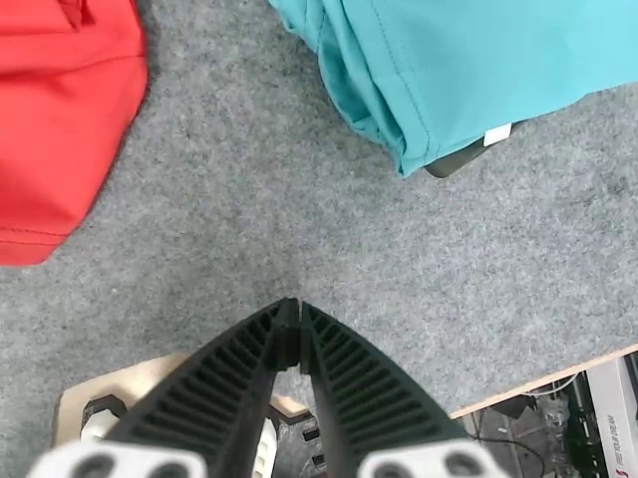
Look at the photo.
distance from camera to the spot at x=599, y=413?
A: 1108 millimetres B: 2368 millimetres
A
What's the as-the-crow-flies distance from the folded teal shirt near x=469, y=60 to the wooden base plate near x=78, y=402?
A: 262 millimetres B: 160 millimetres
A
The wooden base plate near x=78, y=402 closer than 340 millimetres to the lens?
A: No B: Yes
B
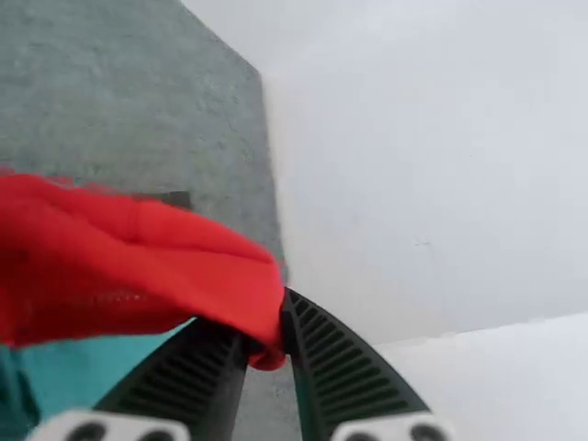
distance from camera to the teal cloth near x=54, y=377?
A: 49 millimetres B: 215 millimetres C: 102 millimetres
B
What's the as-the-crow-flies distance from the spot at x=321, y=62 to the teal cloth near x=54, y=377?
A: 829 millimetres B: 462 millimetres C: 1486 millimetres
B
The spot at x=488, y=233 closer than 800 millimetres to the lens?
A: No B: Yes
B
